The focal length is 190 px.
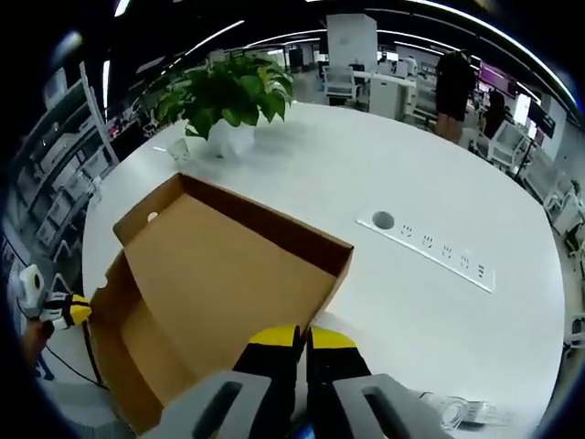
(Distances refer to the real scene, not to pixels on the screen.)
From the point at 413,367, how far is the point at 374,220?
0.791 ft

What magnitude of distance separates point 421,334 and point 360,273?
12.7 centimetres

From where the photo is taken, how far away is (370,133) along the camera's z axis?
54.0 centimetres

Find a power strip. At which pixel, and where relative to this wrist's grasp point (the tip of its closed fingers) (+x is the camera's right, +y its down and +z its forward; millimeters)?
(430, 251), offset (201, -27, 140)

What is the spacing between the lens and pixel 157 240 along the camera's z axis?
0.693 feet

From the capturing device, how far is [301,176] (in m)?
0.410

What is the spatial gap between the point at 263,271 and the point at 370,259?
169 mm

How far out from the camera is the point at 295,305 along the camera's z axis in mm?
152

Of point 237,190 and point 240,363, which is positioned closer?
point 240,363

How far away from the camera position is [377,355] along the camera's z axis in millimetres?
190

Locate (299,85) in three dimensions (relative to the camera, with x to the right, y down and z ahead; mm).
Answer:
(-53, -3658, 3697)

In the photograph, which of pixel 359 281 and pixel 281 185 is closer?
pixel 359 281

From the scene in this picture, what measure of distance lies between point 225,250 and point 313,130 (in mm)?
539

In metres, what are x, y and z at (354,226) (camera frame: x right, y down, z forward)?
(0.087, -0.014, 0.313)

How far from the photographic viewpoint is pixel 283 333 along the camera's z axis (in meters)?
0.094

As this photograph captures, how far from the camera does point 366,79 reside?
2219 millimetres

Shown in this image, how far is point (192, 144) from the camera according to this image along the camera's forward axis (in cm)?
65.0

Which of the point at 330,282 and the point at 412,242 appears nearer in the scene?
the point at 330,282
